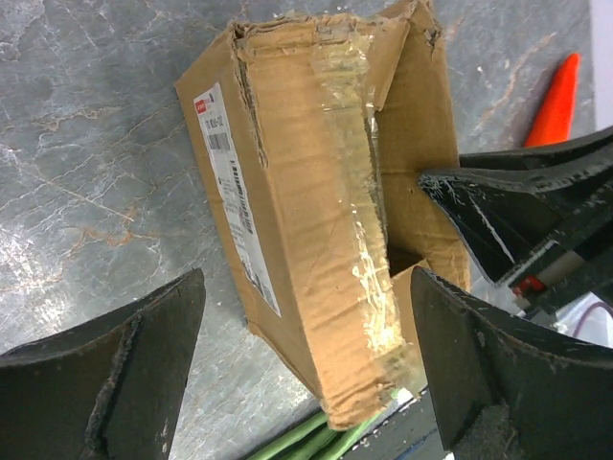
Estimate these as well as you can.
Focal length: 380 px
Input: Does the box at pixel (282,96) lie to the left of the claw here?
[A] No
[B] Yes
Output: [B] Yes
Input: Looking at this image, would you say the white label sits within 300 millimetres of the gripper's fingertips in a direct line?
[A] Yes
[B] No
Output: [A] Yes
